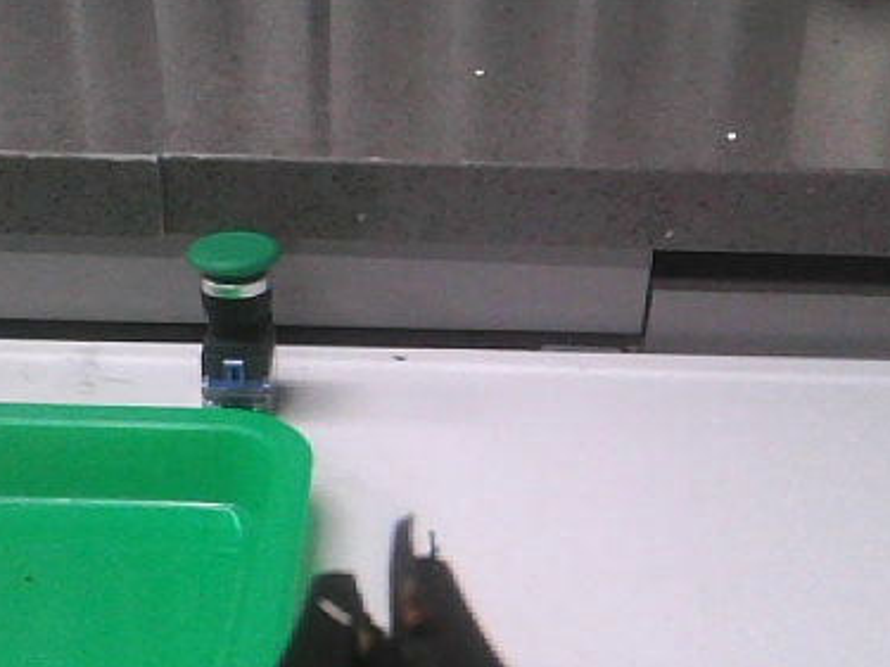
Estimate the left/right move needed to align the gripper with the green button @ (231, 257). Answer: Left by 5.8 centimetres.
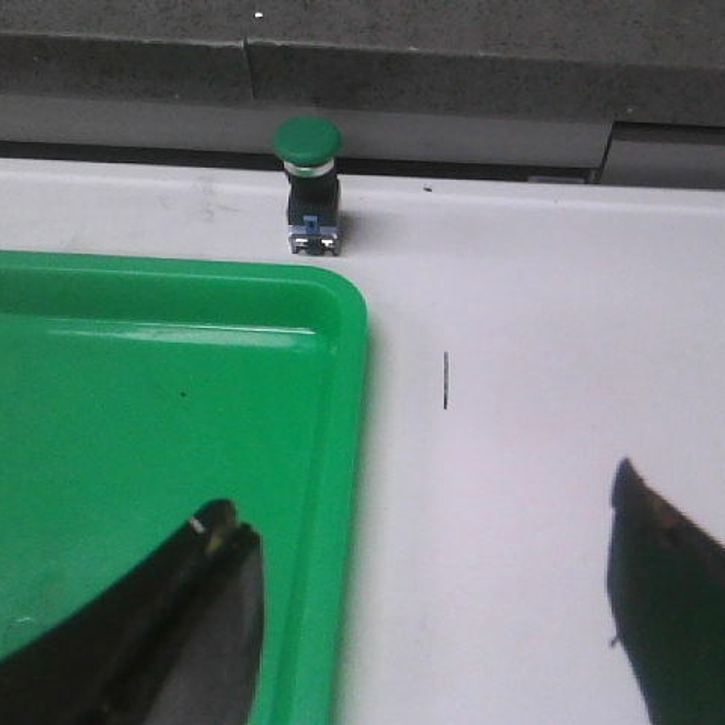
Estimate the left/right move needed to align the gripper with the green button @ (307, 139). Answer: Left by 6.4 centimetres.
